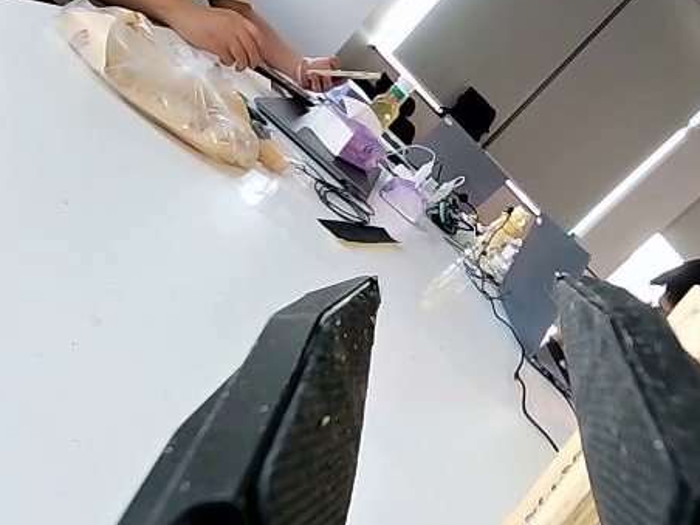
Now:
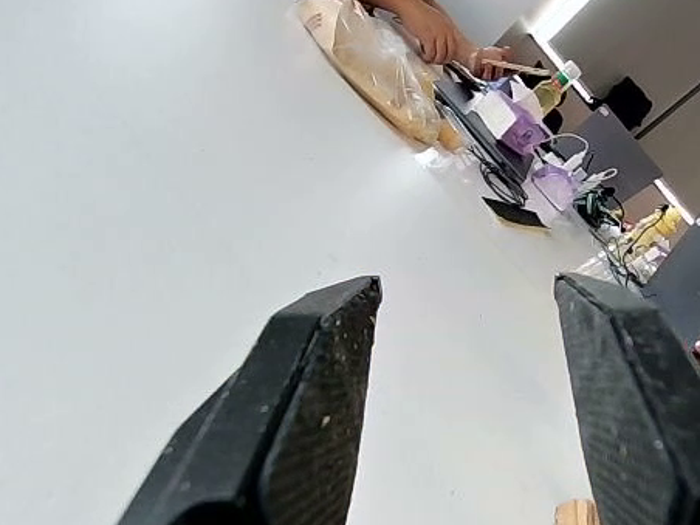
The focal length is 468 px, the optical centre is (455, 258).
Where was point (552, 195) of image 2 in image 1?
[402, 208]
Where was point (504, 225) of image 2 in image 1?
[344, 245]
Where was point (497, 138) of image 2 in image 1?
[335, 155]
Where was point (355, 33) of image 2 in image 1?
[136, 50]
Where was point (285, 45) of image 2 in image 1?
[38, 67]
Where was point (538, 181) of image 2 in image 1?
[386, 195]
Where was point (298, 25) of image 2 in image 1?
[60, 44]
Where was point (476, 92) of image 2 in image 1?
[309, 106]
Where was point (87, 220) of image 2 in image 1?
out of view
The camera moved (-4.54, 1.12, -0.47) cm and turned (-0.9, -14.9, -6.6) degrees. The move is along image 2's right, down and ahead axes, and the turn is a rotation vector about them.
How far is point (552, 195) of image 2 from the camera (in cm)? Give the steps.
Match in image 1: (402, 208)
Lens distortion: small
With the camera's turn undone = (402, 208) rotated by (0.9, 14.9, 6.6) degrees = (531, 201)
Disparity in x = 531 − 552 = -21 px
Pixels from centre = 531 − 455 = 76 px
Depth = (focal length × move right − pixels from centre × move ahead) / disparity = (468 × (-4.54) − 76 × (-0.47)) / (-21) = (-2124.72 − (-35.72)) / (-21) = -2089 / (-21) = 99.5 cm
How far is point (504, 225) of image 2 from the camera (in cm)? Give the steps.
Match in image 1: (344, 245)
Lens distortion: small
With the camera's turn undone = (344, 245) rotated by (0.9, 14.9, 6.6) degrees = (470, 233)
Disparity in x = 470 − 504 = -34 px
Pixels from centre = 470 − 455 = 15 px
Depth = (focal length × move right − pixels from centre × move ahead) / disparity = (468 × (-4.54) − 15 × (-0.47)) / (-34) = (-2124.72 − (-7.05)) / (-34) = -2117.67 / (-34) = 62.3 cm
